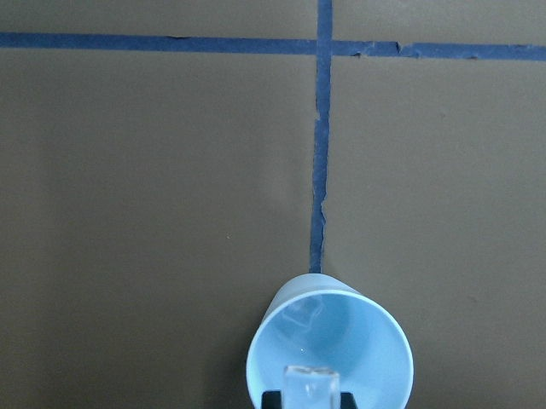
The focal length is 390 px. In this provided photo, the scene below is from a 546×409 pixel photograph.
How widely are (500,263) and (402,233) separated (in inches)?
2.71

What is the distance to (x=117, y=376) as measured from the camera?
265 mm

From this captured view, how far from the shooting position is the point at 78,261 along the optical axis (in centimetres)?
26.3

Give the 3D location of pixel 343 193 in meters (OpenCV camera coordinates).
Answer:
(0.046, -0.006, 0.261)

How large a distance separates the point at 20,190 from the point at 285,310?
0.631 feet

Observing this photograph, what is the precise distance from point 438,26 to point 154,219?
8.83 inches

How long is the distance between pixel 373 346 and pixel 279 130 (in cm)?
14.3

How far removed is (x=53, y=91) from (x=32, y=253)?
10.8 cm

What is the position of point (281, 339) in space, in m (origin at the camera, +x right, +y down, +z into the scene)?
(0.005, 0.089, 0.256)

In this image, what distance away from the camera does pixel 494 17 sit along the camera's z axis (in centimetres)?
25.6

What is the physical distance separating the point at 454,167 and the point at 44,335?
0.29m

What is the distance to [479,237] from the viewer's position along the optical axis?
0.859 feet

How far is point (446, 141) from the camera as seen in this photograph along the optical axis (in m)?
0.26

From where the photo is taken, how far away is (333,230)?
26.2 cm

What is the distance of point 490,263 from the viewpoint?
263 mm

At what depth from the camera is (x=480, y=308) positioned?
10.38 inches

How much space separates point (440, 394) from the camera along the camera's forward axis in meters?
0.27

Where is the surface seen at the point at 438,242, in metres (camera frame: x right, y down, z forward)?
(0.109, 0.026, 0.262)
